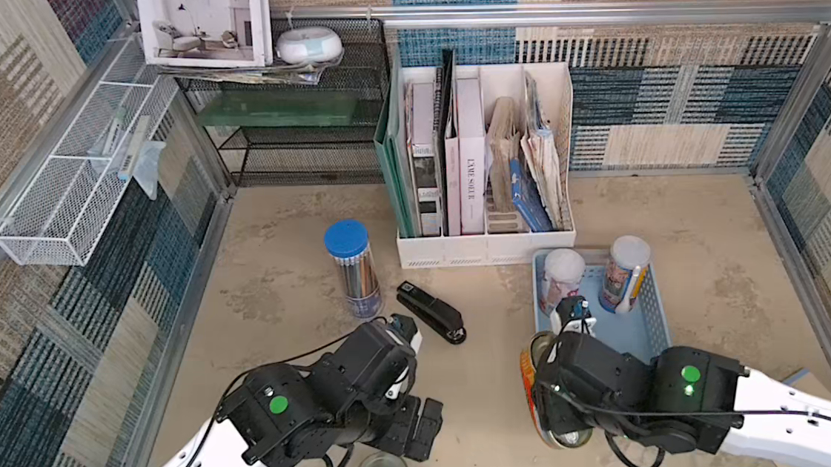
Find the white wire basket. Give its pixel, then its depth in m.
(91, 169), 0.766 m
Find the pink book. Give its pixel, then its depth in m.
(467, 194), 1.013 m
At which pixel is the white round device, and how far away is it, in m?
(302, 44), 0.874 m
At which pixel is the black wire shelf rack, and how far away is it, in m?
(285, 124), 0.994 m
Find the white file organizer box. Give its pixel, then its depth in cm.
(487, 155), 95.7 cm
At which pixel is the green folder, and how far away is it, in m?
(392, 135), 0.847 m
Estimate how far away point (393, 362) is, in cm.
54.2
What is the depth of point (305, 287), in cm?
106.0
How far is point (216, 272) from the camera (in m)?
1.09
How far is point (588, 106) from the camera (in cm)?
115.0
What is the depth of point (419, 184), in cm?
98.9
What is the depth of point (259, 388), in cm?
48.2
